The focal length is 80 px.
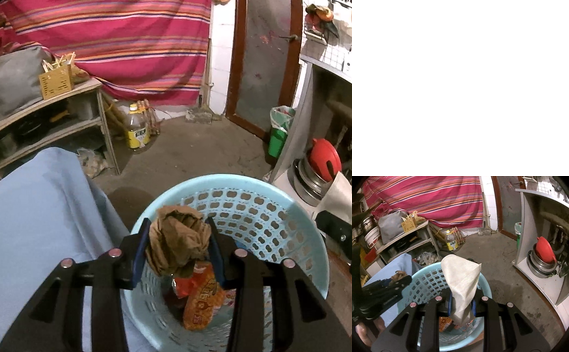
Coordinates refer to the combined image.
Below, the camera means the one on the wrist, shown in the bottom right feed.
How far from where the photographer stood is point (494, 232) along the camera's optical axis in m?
1.457

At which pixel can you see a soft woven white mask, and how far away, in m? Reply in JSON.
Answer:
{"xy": [462, 278], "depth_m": 0.086}

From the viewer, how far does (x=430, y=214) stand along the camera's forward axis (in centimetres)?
102.1

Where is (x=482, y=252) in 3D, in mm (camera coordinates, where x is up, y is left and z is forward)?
(138, -300, 1113)

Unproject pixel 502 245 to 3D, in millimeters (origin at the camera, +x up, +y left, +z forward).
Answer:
(257, -632, 1138)

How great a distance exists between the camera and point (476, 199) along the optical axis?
3.588 feet

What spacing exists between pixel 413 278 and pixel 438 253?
828 millimetres

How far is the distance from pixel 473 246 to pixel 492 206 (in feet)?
2.913

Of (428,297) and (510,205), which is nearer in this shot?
(428,297)

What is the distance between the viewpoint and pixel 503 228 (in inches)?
51.06

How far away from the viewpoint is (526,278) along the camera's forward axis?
0.641 meters

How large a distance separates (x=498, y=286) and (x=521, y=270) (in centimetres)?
25.6

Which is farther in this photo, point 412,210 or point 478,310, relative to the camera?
point 412,210

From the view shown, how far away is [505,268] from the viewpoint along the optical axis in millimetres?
824

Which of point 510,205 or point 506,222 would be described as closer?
point 510,205

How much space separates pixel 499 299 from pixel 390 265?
2.794 ft

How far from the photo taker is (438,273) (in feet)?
0.931

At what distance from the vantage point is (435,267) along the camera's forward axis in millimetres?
270
